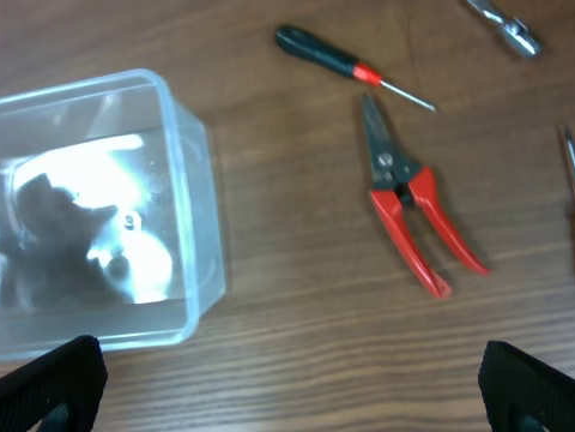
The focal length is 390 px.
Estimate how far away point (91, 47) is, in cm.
38.6
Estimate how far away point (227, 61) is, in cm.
35.5
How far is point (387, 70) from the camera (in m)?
0.325
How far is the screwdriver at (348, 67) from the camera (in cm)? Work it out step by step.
Actual size ~ 14.6 cm
Edges: (277, 32), (434, 110)
Size in pixels = sqrt((434 - 277)**2 + (110 - 32)**2) = 175 px
Depth = focal length * actual size / size in pixels = 390 * 14.6 / 175 = 32.5 cm
